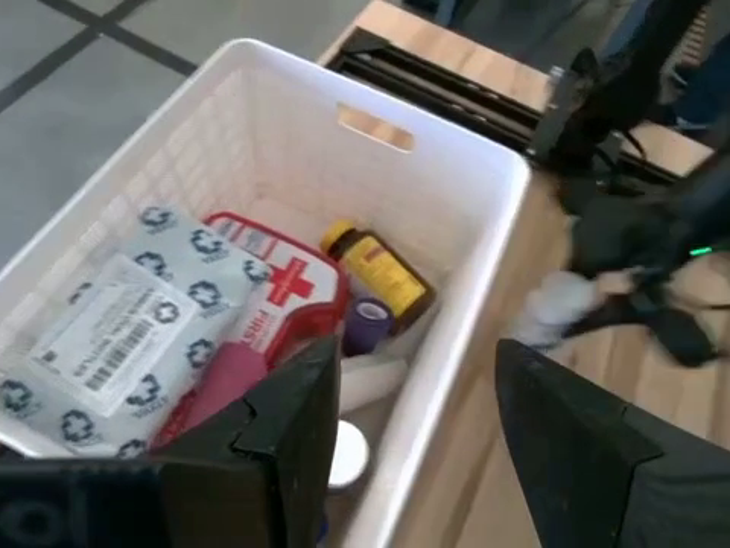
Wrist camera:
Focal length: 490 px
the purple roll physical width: 4.3 cm.
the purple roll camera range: 47.3 cm.
